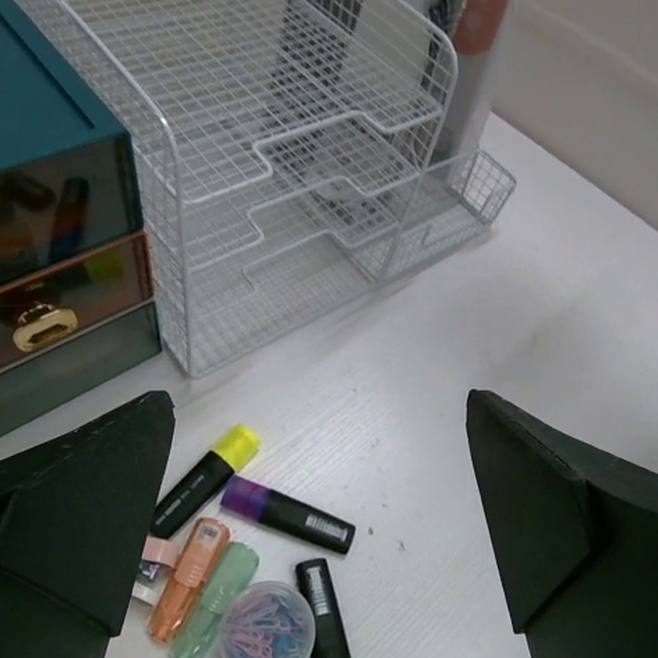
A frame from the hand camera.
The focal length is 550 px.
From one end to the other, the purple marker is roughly 10.3cm.
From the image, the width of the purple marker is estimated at 2.5cm.
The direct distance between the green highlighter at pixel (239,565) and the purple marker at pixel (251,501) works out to 4.7cm.
